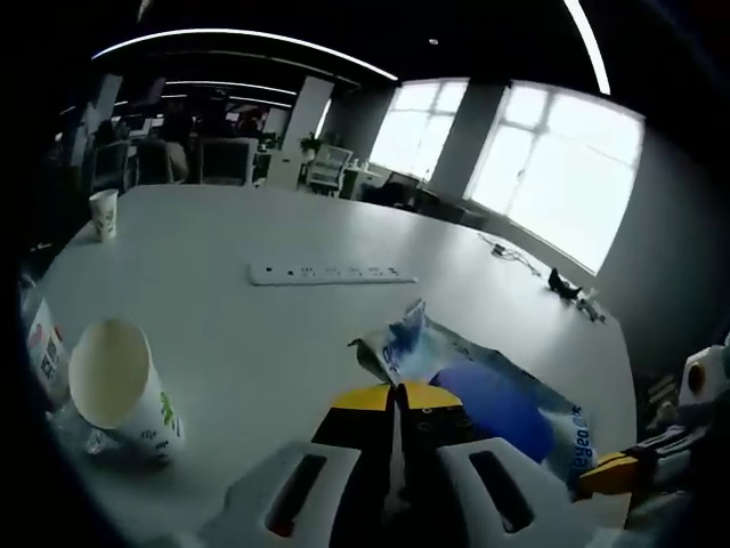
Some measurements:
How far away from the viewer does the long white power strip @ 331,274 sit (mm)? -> Maybe 367 mm.
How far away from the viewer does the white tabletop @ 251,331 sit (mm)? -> Maybe 213 mm.
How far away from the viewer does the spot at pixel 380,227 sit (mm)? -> Maybe 701 mm.
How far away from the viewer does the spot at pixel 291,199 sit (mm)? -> Maybe 674 mm.
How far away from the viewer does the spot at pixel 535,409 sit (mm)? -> Maybe 138 mm.
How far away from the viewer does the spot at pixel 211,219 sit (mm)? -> Maybe 387 mm.
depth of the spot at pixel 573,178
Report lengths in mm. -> Estimated at 1616 mm.
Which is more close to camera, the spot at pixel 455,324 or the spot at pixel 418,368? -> The spot at pixel 418,368, by the look of it.
